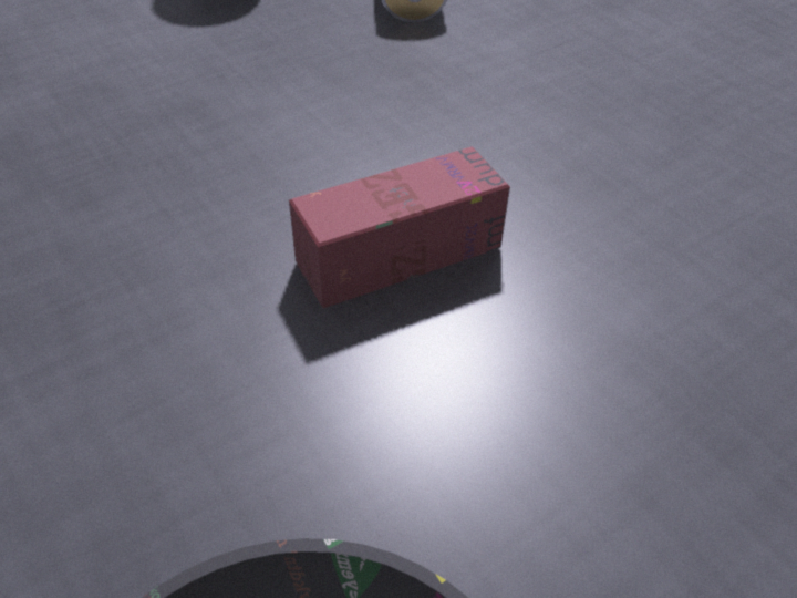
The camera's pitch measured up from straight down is 44 deg.
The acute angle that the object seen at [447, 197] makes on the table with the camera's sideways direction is 27 deg.
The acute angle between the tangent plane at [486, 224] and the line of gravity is 0 deg.
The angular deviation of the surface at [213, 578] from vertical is 15 deg.
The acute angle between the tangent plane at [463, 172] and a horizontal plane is 0 deg.
